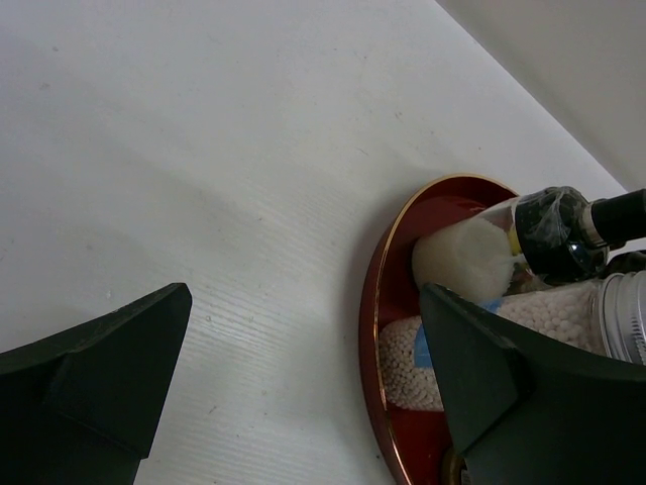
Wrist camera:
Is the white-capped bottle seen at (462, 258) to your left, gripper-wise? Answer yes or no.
No.
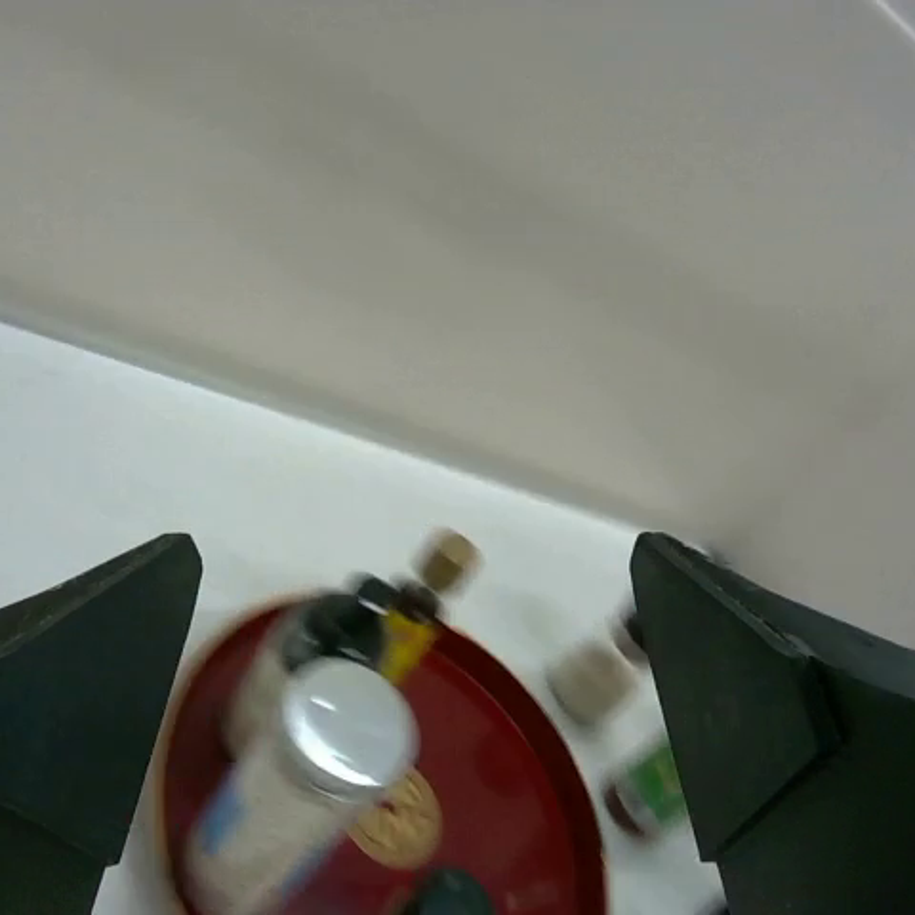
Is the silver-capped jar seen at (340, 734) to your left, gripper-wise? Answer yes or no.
Yes.
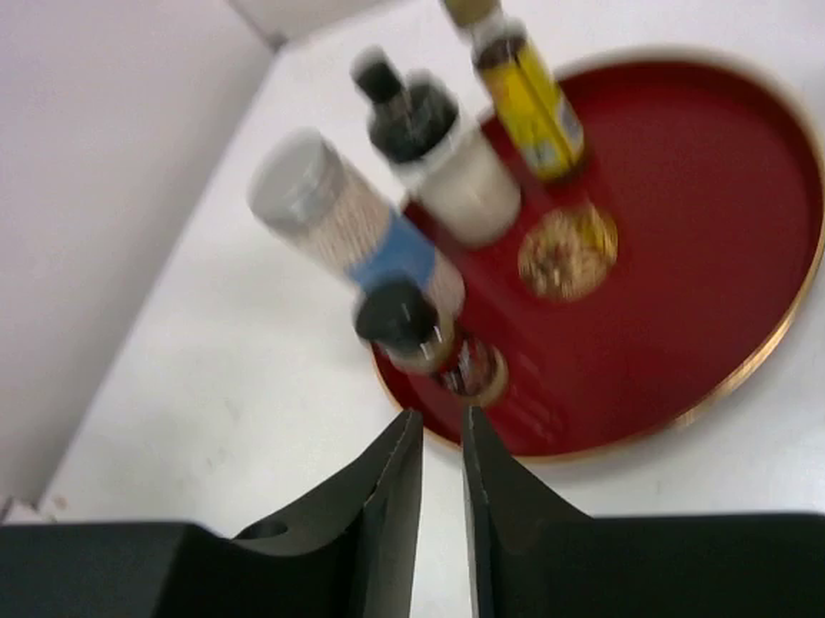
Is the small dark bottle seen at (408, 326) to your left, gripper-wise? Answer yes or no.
Yes.
